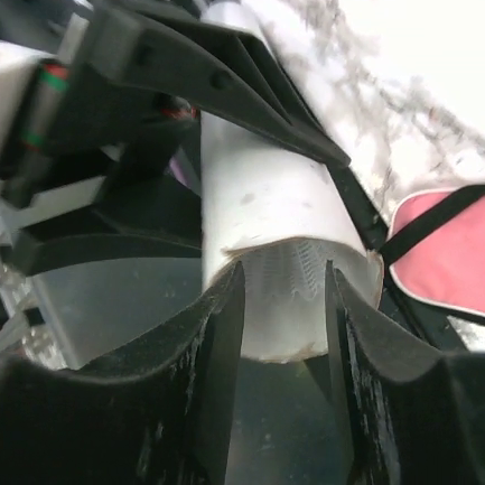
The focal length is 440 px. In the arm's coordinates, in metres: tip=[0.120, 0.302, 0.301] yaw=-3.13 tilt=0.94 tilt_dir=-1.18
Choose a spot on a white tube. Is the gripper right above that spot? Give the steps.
White tube: pixel (274, 215)
Going straight down, the gripper lands at: (328, 264)
Gap right in the picture: about -0.006 m
Gap up in the picture: about 0.020 m
Picture right, in the arm's axes = (cos(yaw), sin(yaw)) = (cos(-3.13), sin(-3.13)) = (-1.000, -0.012)
Picture up, in the arm's axes = (-sin(yaw), cos(yaw)) = (0.012, -1.000)
Move = gap right * picture right + gap up * picture up = -0.006 * (-1.000, -0.012) + 0.020 * (0.012, -1.000) = (0.006, -0.020) m
Goal = tip + move = (0.120, 0.302) + (0.006, -0.020) = (0.126, 0.282) m
Distance to move = sqrt(0.006^2 + (-0.020)^2) = 0.021 m
Lined up (within 0.02 m)? 0.021 >= 0.02, so no
